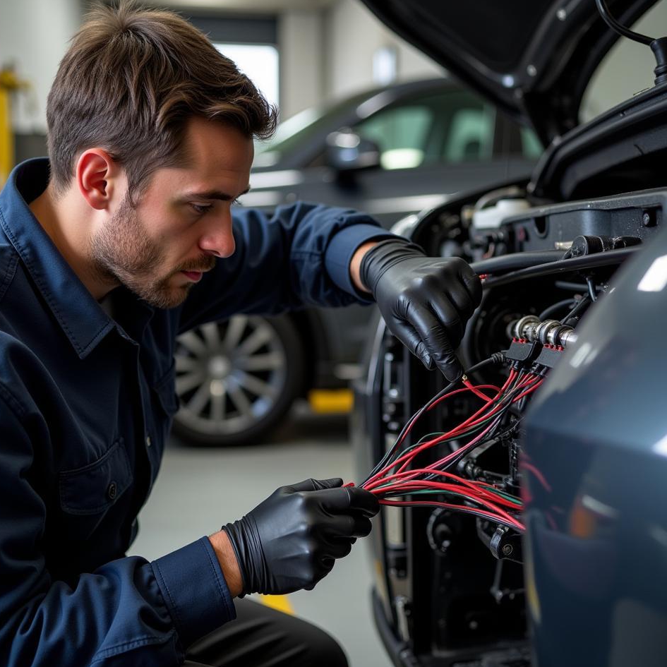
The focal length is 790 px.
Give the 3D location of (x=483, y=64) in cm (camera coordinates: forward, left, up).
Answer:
(179, -34, 61)

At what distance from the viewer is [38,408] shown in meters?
0.94

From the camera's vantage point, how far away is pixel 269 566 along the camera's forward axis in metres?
0.94

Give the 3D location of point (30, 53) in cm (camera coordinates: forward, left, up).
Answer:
(688, 266, 246)

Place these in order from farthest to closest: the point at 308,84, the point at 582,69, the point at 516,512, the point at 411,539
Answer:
the point at 308,84 → the point at 582,69 → the point at 411,539 → the point at 516,512

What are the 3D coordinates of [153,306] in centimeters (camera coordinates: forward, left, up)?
(122, 28, 4)

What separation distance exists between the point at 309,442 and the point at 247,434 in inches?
13.1

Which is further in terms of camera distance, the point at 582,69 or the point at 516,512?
the point at 582,69

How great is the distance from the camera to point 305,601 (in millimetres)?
2095

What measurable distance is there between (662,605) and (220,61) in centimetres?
94

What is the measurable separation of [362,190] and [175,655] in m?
2.55

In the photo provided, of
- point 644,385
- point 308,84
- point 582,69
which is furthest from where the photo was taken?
point 308,84

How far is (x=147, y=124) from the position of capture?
1.05m

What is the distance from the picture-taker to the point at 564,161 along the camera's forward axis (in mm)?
1388

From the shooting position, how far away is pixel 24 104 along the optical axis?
6324 mm

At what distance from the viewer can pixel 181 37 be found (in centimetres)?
114

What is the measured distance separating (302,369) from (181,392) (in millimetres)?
516

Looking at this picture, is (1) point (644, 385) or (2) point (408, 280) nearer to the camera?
(1) point (644, 385)

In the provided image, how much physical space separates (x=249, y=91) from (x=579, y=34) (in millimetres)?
764

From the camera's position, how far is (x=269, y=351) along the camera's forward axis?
336 cm

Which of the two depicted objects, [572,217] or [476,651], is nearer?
[572,217]

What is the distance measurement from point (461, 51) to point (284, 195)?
1.57 m

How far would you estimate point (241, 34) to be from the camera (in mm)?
10848
